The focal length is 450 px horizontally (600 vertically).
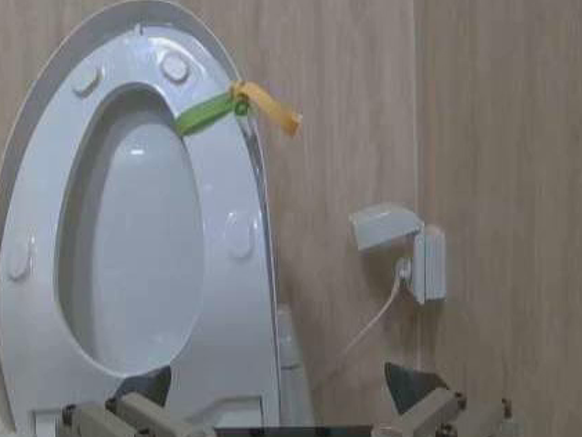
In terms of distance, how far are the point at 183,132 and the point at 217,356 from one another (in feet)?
0.76

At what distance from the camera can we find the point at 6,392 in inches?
22.73

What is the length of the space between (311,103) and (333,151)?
0.280 ft

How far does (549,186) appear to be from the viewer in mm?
498

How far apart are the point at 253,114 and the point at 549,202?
35.7cm

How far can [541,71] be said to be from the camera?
50.7cm

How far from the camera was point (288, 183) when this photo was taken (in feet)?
3.01

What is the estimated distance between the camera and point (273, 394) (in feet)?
1.89

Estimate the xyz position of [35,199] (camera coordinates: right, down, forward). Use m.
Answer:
(-0.348, -0.019, 0.585)

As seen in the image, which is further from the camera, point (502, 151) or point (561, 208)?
point (502, 151)

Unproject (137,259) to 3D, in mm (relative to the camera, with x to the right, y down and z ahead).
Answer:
(-223, 44, 633)

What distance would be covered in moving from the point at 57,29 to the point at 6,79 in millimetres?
132

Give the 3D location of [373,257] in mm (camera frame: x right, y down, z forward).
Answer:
(164, 60, 913)

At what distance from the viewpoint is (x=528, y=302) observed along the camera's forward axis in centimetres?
54.5

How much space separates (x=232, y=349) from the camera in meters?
0.56

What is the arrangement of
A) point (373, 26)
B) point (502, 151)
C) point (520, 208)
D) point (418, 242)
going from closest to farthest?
1. point (520, 208)
2. point (502, 151)
3. point (418, 242)
4. point (373, 26)

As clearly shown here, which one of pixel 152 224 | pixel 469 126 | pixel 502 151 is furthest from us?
pixel 469 126

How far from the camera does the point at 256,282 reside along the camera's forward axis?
0.56 m

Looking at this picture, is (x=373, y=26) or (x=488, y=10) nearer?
(x=488, y=10)

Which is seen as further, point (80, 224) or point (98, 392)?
point (80, 224)

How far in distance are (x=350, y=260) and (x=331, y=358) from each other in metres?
0.16

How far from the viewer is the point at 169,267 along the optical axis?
63.4 cm

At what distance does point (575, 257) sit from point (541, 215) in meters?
0.06
